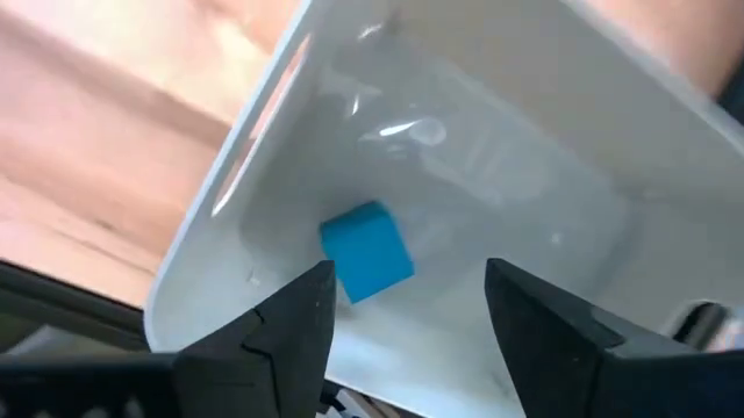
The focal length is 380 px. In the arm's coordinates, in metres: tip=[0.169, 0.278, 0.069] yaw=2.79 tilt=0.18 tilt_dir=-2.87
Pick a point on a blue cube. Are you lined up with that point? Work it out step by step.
Blue cube: at (366, 252)
Where the gripper would land: (390, 230)
Gap right in the image ≈ -0.010 m
Gap up in the image ≈ -0.009 m
Image right, in the arm's axes = (cos(yaw), sin(yaw)) = (cos(2.79), sin(2.79)) = (-0.939, 0.344)
Image up, in the arm's axes = (-sin(yaw), cos(yaw)) = (-0.344, -0.939)
Move = gap right × image right + gap up × image up = -0.010 × (-0.939, 0.344) + (-0.009) × (-0.344, -0.939) = (0.012, 0.005) m
Goal = tip + move = (0.169, 0.278) + (0.012, 0.005) = (0.181, 0.283) m
Length of the move = √(0.012² + 0.005²) = 0.013 m
Lined up (within 0.02 m)? 0.013 < 0.02, so yes
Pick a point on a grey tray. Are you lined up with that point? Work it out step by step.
Grey tray: at (558, 174)
Where the gripper would land: (390, 230)
Gap right in the image ≈ 0.094 m
Gap up in the image ≈ 0.014 m
Image right, in the arm's axes = (cos(yaw), sin(yaw)) = (cos(2.79), sin(2.79)) = (-0.939, 0.344)
Image up, in the arm's axes = (-sin(yaw), cos(yaw)) = (-0.344, -0.939)
Move = gap right × image right + gap up × image up = 0.094 × (-0.939, 0.344) + 0.014 × (-0.344, -0.939) = (-0.093, 0.019) m
Goal = tip + move = (0.169, 0.278) + (-0.093, 0.019) = (0.076, 0.297) m
Length of the move = √((-0.093)² + 0.019²) = 0.095 m
Lined up (within 0.02 m)? 0.095 ≥ 0.02, so no
